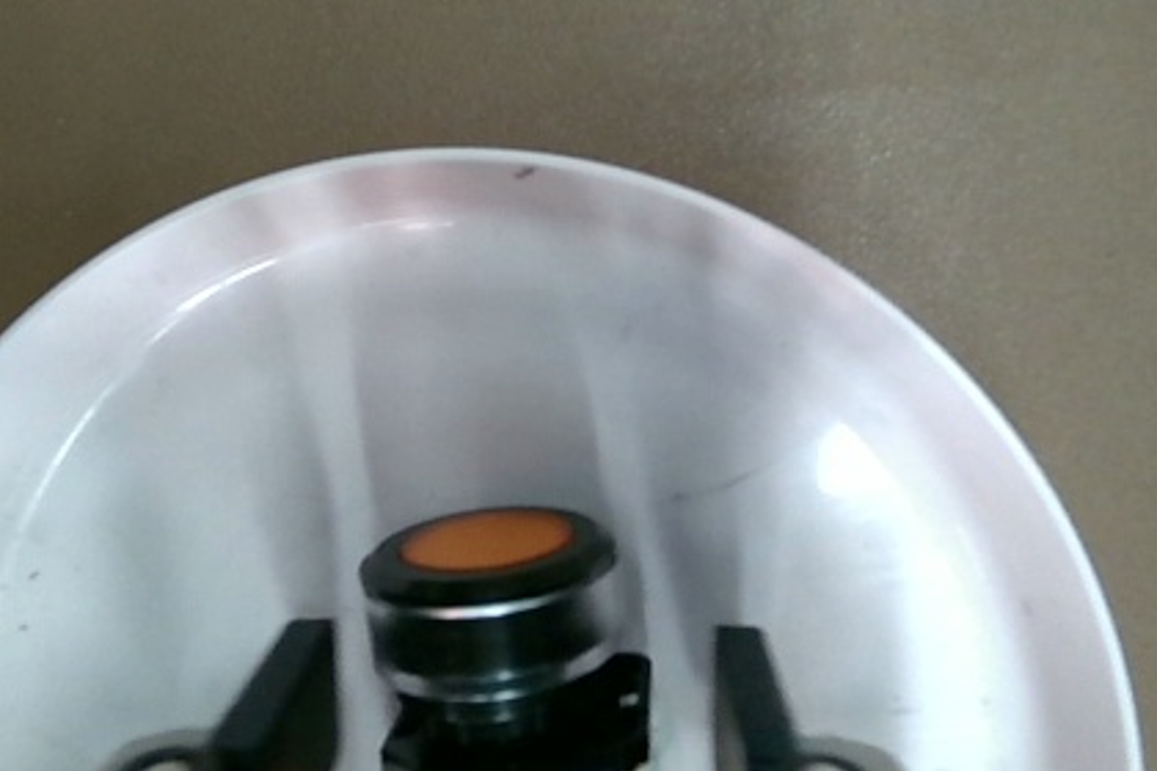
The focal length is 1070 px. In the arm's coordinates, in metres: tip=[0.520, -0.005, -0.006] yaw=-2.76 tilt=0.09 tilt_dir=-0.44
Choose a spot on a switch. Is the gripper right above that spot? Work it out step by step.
Switch: pixel (516, 733)
Where the gripper would land: (531, 682)
Error right in the image: about 0.001 m
Error up in the image: about 0.005 m, ignoring height (the point only appears below the landing spot because of the viewpoint)
Image right, in the arm's axes = (cos(yaw), sin(yaw)) = (cos(-2.76), sin(-2.76)) = (-0.928, -0.372)
Image up, in the arm's axes = (-sin(yaw), cos(yaw)) = (0.372, -0.928)
Move = error right * image right + error up * image up = 0.001 * (-0.928, -0.372) + 0.005 * (0.372, -0.928) = (0.001, -0.005) m
Target = tip + move = (0.520, -0.005) + (0.001, -0.005) = (0.521, -0.010) m
Length of the move = sqrt(0.001^2 + (-0.005)^2) = 0.005 m
Lined up (within 0.02 m)? 0.005 < 0.02, so yes
